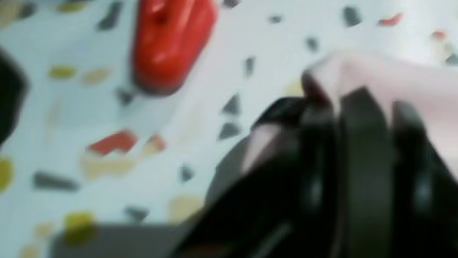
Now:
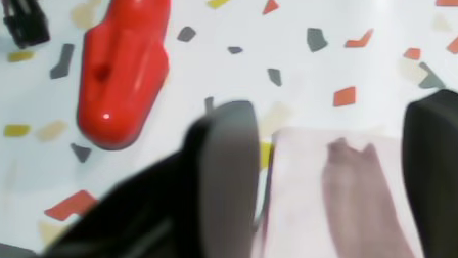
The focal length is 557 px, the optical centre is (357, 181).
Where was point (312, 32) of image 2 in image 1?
[347, 10]
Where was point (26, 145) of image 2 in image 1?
[70, 87]
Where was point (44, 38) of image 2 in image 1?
out of view
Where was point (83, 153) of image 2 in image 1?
[126, 97]
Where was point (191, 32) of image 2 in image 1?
[235, 0]
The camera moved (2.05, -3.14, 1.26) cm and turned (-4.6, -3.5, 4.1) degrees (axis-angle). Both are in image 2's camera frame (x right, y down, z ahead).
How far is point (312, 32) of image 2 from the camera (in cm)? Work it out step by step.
Match in image 1: (347, 10)
Lens distortion: small
With the camera's turn undone = (347, 10) rotated by (4.6, 3.5, -4.1) degrees = (367, -40)
Shift in y = -40 - 32 = -72 px
Pixels from centre = -40 - 181 = -221 px
Depth = (focal length × move down - pixels from centre × move ahead) / shift = (557 × (-3.14) - (-221) × 1.26) / (-72) = (-1748.98 - (-278.46)) / (-72) = -1470.52 / (-72) = 20.4 cm
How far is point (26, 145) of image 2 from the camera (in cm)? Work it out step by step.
Match in image 1: (70, 87)
Lens distortion: small
With the camera's turn undone = (70, 87) rotated by (4.6, 3.5, -4.1) degrees = (100, 63)
Shift in y = 63 - 145 = -82 px
Pixels from centre = 63 - 181 = -118 px
Depth = (focal length × move down - pixels from centre × move ahead) / shift = (557 × (-3.14) - (-118) × 1.26) / (-82) = (-1748.98 - (-148.68)) / (-82) = -1600.3 / (-82) = 19.5 cm
